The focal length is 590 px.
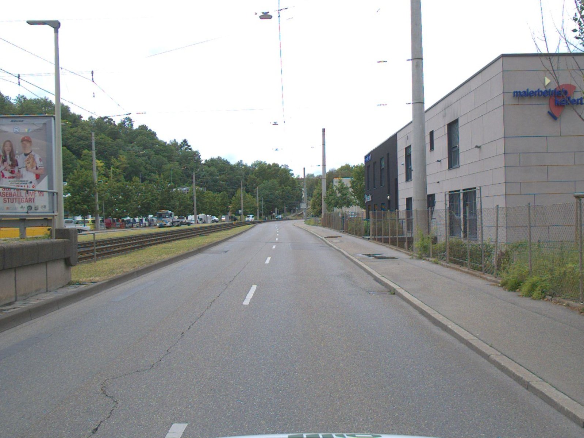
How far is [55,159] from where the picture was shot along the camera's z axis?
12044mm

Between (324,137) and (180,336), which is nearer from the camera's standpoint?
(180,336)

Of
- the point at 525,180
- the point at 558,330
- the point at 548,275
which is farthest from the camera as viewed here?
the point at 525,180

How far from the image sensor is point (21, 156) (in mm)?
11996

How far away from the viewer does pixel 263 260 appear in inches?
806

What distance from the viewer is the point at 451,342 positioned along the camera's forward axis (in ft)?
24.3

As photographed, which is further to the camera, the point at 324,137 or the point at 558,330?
the point at 324,137

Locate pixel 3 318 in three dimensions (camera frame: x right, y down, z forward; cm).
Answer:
(-386, 127, 797)

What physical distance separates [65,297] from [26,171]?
129 inches

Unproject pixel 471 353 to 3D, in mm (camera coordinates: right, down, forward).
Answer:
(2101, 1499, 6869)

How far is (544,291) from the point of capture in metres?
10.4

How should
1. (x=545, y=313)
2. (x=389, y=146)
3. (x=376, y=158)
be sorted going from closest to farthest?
(x=545, y=313), (x=389, y=146), (x=376, y=158)

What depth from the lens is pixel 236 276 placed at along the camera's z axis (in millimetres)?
15284

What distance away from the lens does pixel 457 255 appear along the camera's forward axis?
1953 centimetres

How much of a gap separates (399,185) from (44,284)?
36.1 meters

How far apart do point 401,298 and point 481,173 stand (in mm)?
16353

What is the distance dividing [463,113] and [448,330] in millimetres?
22086

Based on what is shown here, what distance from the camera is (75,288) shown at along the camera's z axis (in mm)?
11275

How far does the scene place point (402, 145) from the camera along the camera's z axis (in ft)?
142

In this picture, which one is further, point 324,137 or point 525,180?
point 324,137

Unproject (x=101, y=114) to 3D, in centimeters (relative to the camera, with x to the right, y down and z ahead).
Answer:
(-803, -420, 2499)

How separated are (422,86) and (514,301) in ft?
53.3

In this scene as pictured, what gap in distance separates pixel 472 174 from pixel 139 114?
15.2 meters
